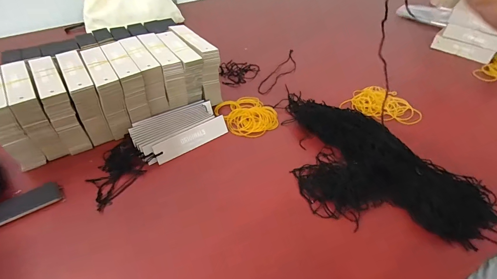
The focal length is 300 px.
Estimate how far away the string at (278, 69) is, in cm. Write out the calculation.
Opposite edges: (293, 52), (257, 92)
Real size ≈ 11.9 cm
Apparent size = √((293 − 257)² + (92 − 52)²) = 54 px
Distance = focal length × real size ÷ apparent size = 300 × 11.9 ÷ 54 = 66.1 cm
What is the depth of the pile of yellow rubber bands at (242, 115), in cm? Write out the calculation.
Opposite edges: (215, 115), (277, 115)
Real size ≈ 11.2 cm
Apparent size = 277 − 215 = 62 px
Distance = focal length × real size ÷ apparent size = 300 × 11.2 ÷ 62 = 54.2 cm
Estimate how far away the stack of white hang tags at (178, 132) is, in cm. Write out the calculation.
Opposite edges: (136, 147), (223, 117)
Real size ≈ 15.1 cm
Apparent size = √((223 − 136)² + (147 − 117)²) = 92 px
Distance = focal length × real size ÷ apparent size = 300 × 15.1 ÷ 92 = 49.2 cm
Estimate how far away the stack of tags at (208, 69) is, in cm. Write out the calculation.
Opposite edges: (182, 24), (221, 102)
Real size ≈ 16.4 cm
Apparent size = √((221 − 182)² + (102 − 24)²) = 87 px
Distance = focal length × real size ÷ apparent size = 300 × 16.4 ÷ 87 = 56.6 cm
